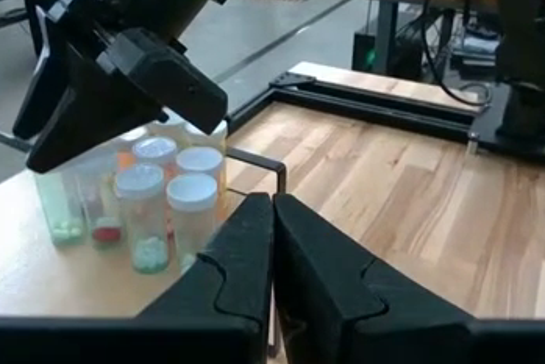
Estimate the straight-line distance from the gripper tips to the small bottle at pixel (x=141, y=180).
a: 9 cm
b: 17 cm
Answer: b
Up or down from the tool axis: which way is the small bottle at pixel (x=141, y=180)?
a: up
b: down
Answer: b
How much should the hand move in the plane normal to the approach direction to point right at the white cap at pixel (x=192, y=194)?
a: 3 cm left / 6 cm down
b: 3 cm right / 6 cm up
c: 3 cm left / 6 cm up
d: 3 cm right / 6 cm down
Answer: a
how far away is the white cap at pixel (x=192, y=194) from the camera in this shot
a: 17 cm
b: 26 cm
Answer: b
